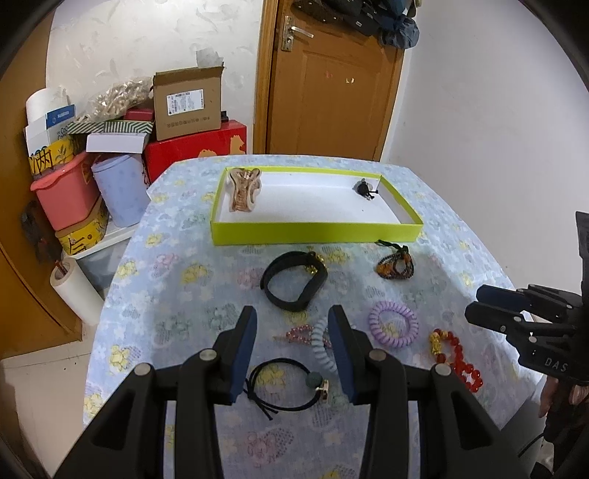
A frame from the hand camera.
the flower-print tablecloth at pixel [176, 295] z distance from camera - 199 millimeters
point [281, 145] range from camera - 1026 millimeters
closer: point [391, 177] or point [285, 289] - Point [285, 289]
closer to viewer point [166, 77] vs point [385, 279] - Point [385, 279]
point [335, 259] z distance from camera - 257 millimeters
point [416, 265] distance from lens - 262 millimeters
